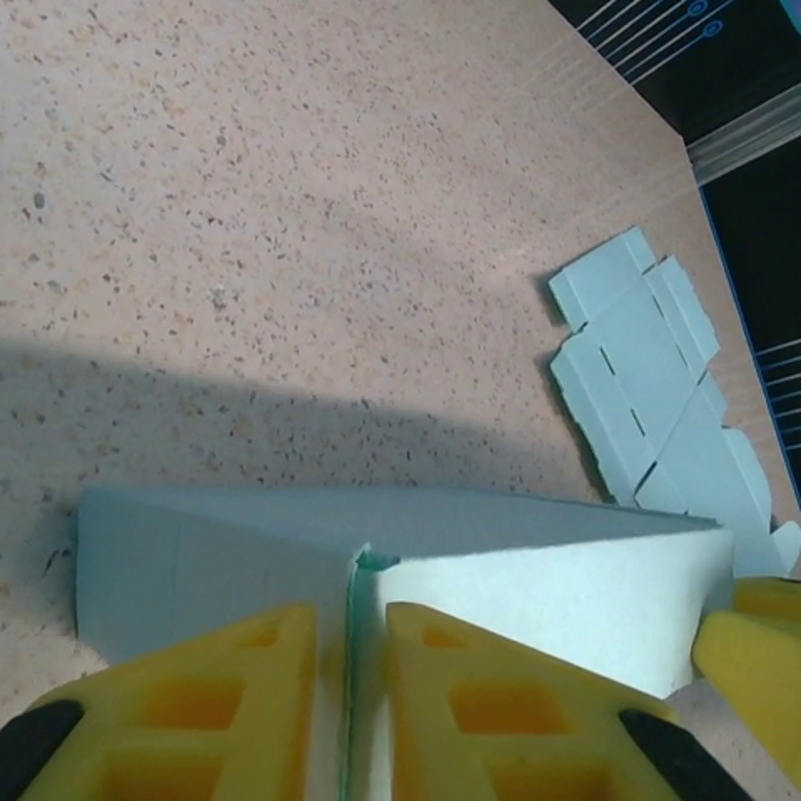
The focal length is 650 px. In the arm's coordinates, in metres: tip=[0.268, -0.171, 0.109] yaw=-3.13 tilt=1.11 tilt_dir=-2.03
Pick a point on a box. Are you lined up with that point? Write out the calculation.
Box: pixel (524, 576)
Where the gripper would land, going straight down: (349, 638)
Offset right in the picture ≈ 0.039 m
Offset up in the picture ≈ 0.014 m
Picture right, in the arm's axes = (cos(yaw), sin(yaw)) = (cos(-3.13), sin(-3.13)) = (-1.000, -0.012)
Picture up, in the arm's axes = (-sin(yaw), cos(yaw)) = (0.012, -1.000)
Move = offset right × picture right + offset up × picture up = 0.039 × (-1.000, -0.012) + 0.014 × (0.012, -1.000) = (-0.039, -0.014) m
Target = tip + move = (0.268, -0.171) + (-0.039, -0.014) = (0.229, -0.185) m
Distance to move = √((-0.039)² + (-0.014)²) = 0.041 m
Lined up (within 0.02 m)? 0.041 ≥ 0.02, so no
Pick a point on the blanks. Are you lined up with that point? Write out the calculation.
Blanks: pixel (658, 392)
Where the gripper would land, going straight down: (349, 638)
Offset right in the picture ≈ 0.381 m
Offset up in the picture ≈ 0.199 m
Picture right, in the arm's axes = (cos(yaw), sin(yaw)) = (cos(-3.13), sin(-3.13)) = (-1.000, -0.012)
Picture up, in the arm's axes = (-sin(yaw), cos(yaw)) = (0.012, -1.000)
Move = offset right × picture right + offset up × picture up = 0.381 × (-1.000, -0.012) + 0.199 × (0.012, -1.000) = (-0.379, -0.204) m
Target = tip + move = (0.268, -0.171) + (-0.379, -0.204) = (-0.111, -0.375) m
Distance to move = √((-0.379)² + (-0.204)²) = 0.430 m
Lined up (within 0.02 m)? 0.430 ≥ 0.02, so no
